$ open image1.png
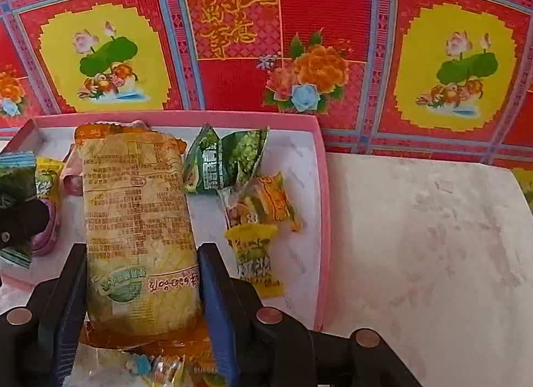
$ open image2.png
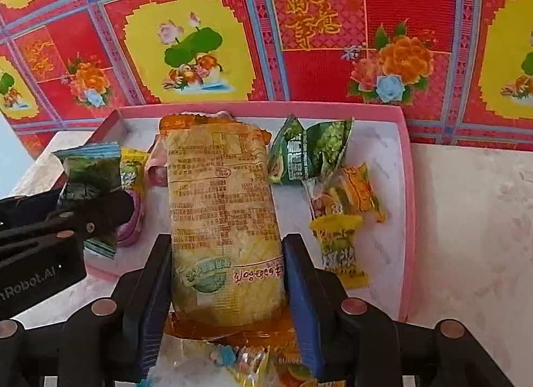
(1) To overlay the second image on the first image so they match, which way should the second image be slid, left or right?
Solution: left
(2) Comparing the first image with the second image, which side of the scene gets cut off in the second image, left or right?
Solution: right
